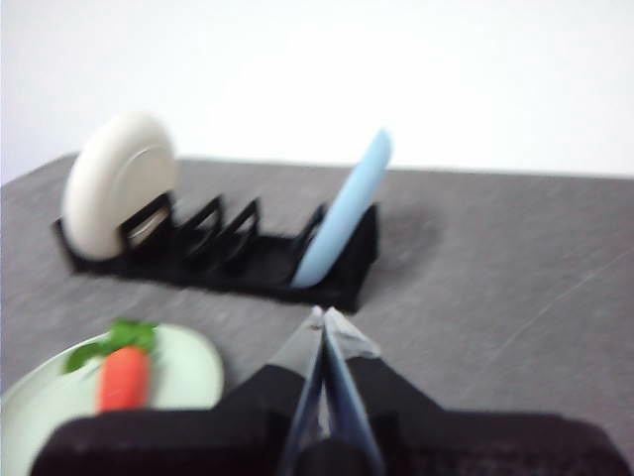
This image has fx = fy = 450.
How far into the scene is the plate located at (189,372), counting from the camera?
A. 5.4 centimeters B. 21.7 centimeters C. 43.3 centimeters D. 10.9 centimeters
C
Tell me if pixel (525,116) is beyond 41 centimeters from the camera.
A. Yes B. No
A
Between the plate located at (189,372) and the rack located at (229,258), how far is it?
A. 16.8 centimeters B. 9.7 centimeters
A
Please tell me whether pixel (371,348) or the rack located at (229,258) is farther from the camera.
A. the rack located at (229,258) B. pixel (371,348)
A
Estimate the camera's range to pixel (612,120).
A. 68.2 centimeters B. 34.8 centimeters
A
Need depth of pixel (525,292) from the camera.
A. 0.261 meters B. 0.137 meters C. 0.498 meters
C
